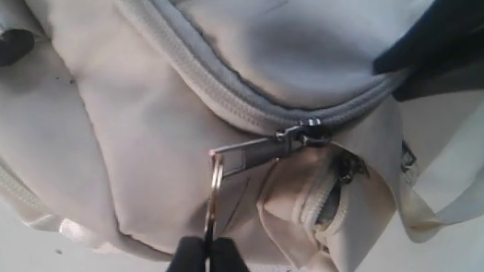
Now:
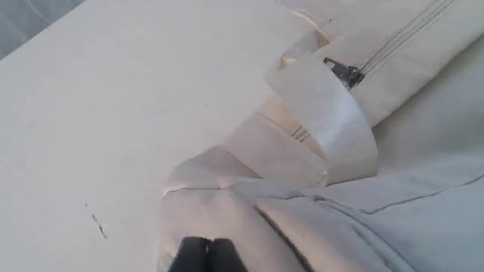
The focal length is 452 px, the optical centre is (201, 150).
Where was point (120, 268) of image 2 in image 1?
out of view
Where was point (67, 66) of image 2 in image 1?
out of view
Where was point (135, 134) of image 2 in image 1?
out of view
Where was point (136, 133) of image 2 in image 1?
out of view
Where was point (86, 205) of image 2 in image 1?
out of view
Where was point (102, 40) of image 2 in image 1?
out of view
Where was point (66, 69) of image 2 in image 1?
out of view
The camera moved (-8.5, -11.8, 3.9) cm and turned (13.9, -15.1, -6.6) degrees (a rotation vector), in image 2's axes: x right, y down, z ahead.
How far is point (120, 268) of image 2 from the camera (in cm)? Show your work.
In image 1: out of view, so can't triangulate
Depth by eye ≈ 39.0 cm
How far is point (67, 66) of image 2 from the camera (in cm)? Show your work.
In image 1: out of view, so can't triangulate
Depth by eye ≈ 52.0 cm
